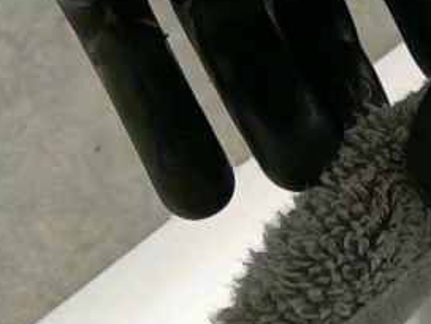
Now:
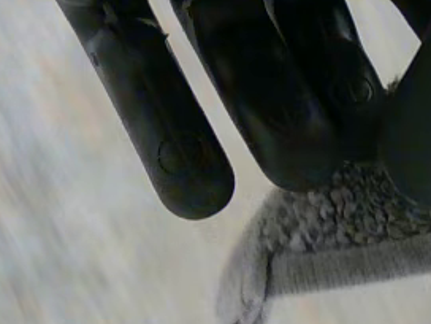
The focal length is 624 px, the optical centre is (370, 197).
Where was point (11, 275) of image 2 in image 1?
out of view
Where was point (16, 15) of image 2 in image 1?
out of view
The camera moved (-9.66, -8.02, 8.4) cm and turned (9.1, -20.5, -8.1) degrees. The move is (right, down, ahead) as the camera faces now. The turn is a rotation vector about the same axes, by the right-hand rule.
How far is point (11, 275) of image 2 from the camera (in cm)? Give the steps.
Match in image 1: out of view, so can't triangulate
Depth ≈ 52.5 cm
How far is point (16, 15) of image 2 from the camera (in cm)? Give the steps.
Match in image 1: out of view, so can't triangulate
Depth ≈ 51.3 cm
